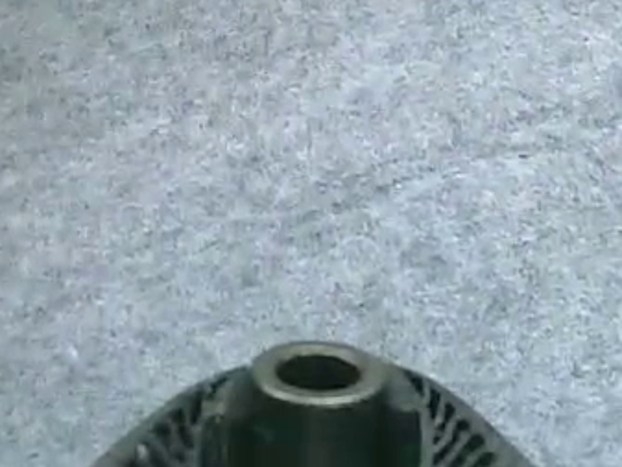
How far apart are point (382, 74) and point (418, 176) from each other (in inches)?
1.32

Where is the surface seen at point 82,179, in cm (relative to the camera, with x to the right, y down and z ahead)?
(-5.9, -1.4, 22.5)

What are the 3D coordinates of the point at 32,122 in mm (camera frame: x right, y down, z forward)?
(-75, -30, 236)

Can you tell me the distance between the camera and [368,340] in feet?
0.631

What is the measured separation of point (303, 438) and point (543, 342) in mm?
93

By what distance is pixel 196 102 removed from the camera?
23.1 cm

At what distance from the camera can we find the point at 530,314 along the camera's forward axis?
189 mm

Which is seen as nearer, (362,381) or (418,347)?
(362,381)

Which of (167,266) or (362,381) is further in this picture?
(167,266)

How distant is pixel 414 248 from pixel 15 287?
9.8 centimetres

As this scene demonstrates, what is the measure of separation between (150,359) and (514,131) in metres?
0.105

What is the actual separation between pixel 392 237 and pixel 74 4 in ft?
0.405

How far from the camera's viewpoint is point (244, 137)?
0.223m

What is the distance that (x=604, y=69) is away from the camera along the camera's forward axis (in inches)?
8.53

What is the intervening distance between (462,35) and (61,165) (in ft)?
0.370

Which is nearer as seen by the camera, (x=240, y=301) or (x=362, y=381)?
(x=362, y=381)

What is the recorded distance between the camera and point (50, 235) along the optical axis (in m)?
0.218

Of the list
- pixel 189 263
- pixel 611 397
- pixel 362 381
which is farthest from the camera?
pixel 189 263

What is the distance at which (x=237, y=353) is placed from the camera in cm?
19.6

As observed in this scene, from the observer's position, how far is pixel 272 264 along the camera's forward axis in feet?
0.673

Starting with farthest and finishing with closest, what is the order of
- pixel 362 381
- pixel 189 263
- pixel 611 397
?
pixel 189 263
pixel 611 397
pixel 362 381

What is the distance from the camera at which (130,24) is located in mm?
248

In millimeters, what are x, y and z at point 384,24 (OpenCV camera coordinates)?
(21, -59, 234)
